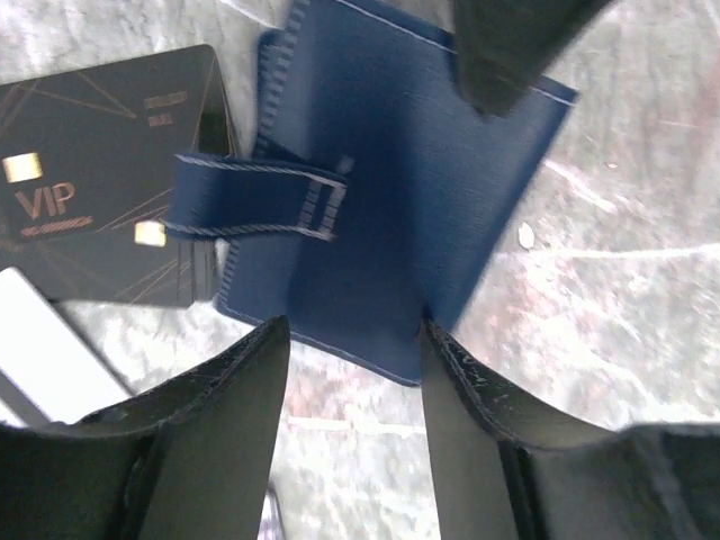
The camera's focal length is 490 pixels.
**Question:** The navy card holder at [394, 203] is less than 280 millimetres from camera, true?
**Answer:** Yes.

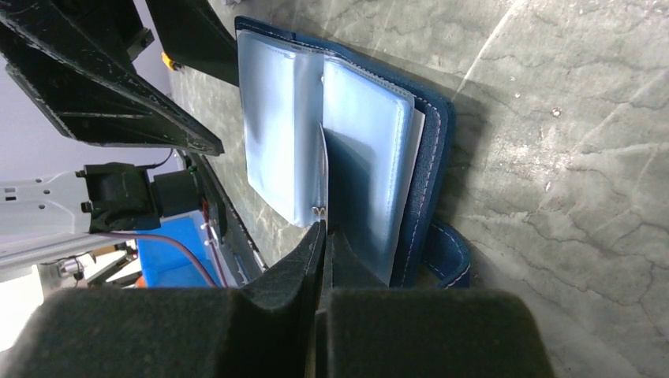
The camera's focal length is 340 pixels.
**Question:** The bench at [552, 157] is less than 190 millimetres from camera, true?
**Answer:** Yes.

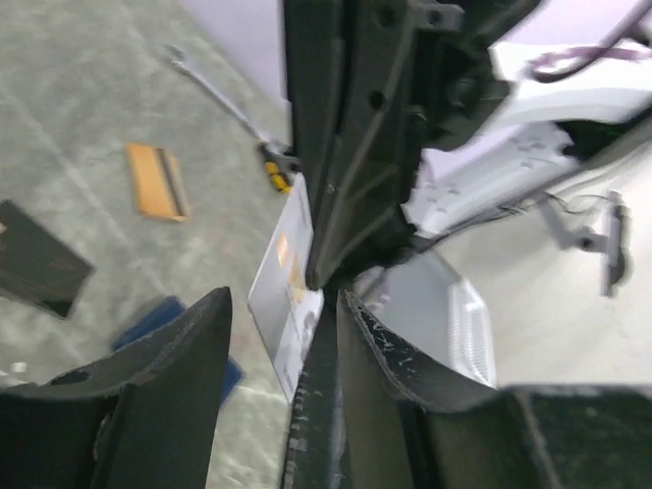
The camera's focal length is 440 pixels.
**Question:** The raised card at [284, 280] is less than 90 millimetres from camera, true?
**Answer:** No.

